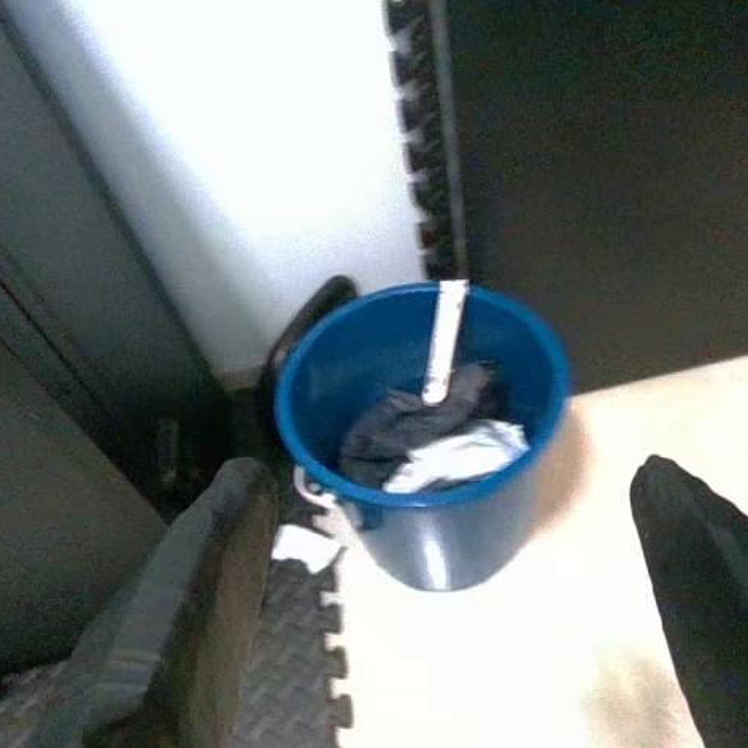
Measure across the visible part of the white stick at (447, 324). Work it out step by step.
True size ~ 15.2 cm
Edges: (434, 403), (455, 280)
Apparent size = sqrt((455 - 434)**2 + (403 - 280)**2) = 125 px
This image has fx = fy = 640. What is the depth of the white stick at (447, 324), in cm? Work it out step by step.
Distance = focal length * true size / apparent size = 640 * 15.2 / 125 = 77.8 cm
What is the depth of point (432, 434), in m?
0.766
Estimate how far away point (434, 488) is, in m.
0.722
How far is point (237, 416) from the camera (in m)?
0.997
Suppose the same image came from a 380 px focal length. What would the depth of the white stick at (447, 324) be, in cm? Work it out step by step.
Distance = focal length * true size / apparent size = 380 * 15.2 / 125 = 46.2 cm
